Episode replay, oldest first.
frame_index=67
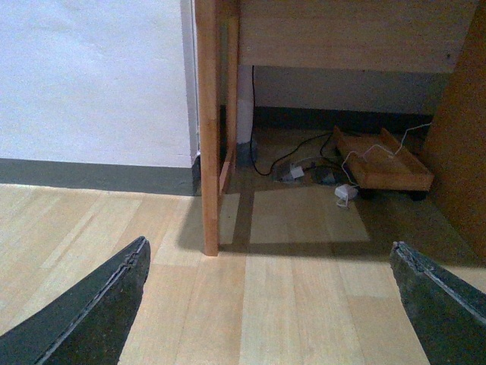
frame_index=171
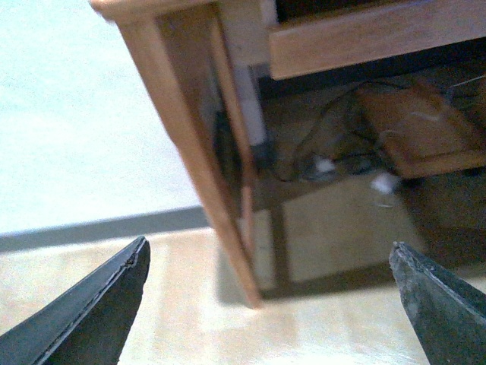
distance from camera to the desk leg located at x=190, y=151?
Roughly 15.3 inches
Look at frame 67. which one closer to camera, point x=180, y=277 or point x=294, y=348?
Point x=294, y=348
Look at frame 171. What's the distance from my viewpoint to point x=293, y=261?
Roughly 33.9 inches
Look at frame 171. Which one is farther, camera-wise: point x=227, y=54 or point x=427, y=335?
Point x=227, y=54
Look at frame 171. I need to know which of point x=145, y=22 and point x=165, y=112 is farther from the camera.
Point x=165, y=112
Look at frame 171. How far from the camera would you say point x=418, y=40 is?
Roughly 10.8 inches
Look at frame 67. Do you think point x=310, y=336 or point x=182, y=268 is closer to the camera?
Point x=310, y=336
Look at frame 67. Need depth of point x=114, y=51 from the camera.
Roughly 39.0 inches
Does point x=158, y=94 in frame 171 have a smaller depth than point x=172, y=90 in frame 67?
Yes
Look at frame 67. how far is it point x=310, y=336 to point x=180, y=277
Roughly 12.9 inches
